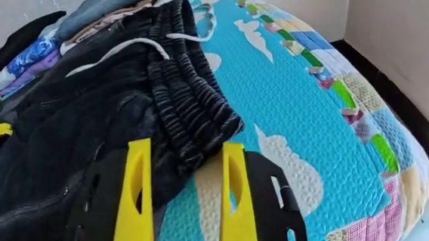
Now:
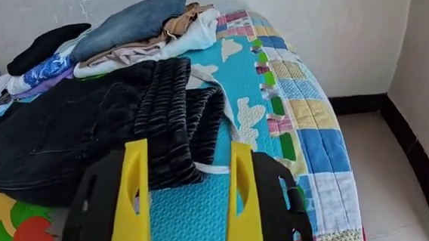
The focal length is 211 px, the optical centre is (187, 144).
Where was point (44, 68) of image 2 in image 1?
[30, 52]
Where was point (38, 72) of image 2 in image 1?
[24, 58]
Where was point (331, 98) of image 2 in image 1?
hidden
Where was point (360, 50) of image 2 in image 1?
[313, 1]
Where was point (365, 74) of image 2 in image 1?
[321, 22]
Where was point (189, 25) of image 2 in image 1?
out of view
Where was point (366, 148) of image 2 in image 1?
hidden
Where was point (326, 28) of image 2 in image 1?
out of view
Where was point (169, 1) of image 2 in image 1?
out of view
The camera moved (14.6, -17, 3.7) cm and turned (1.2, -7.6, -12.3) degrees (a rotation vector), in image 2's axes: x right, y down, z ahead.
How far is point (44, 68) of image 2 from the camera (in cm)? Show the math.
Same point in image 1: (30, 52)
Lens distortion: too large to triangulate
Depth ~ 75.2 cm
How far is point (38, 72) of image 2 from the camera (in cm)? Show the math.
Same point in image 1: (24, 58)
Lens distortion: too large to triangulate
Depth ~ 76.5 cm
